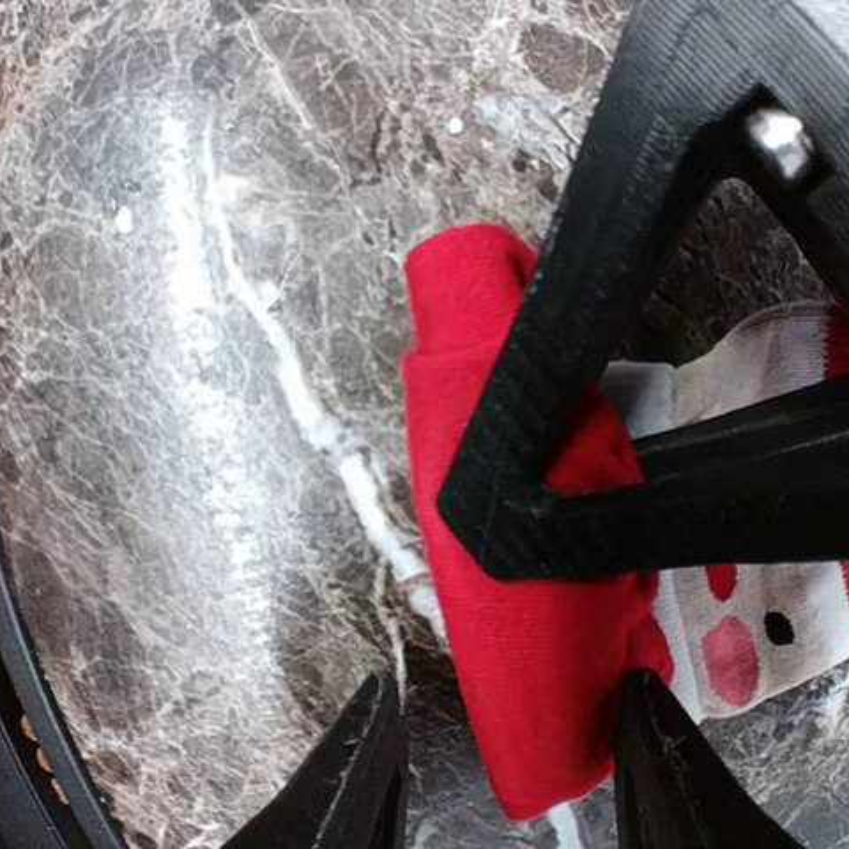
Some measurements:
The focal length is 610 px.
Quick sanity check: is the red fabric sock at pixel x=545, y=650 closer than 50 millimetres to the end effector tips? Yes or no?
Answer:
yes
